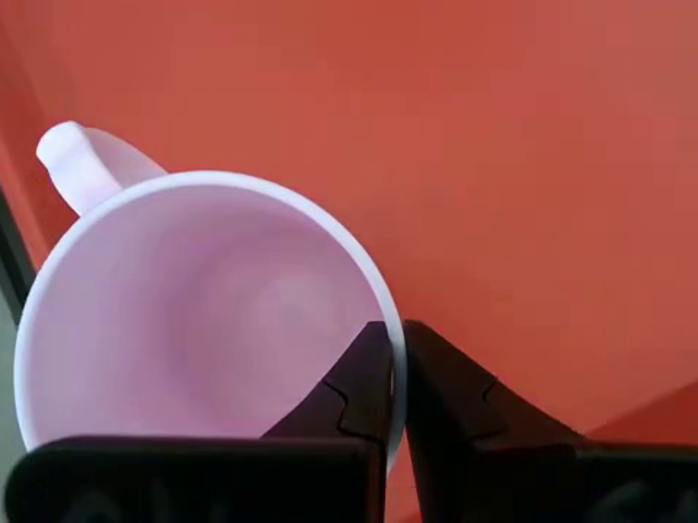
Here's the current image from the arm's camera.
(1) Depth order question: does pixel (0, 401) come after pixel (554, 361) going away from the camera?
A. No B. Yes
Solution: B. Yes
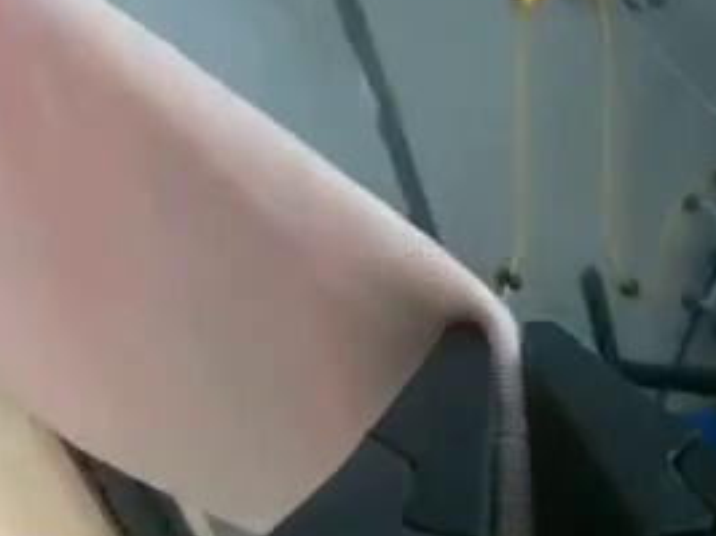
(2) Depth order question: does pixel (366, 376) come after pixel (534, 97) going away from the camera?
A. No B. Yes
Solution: A. No
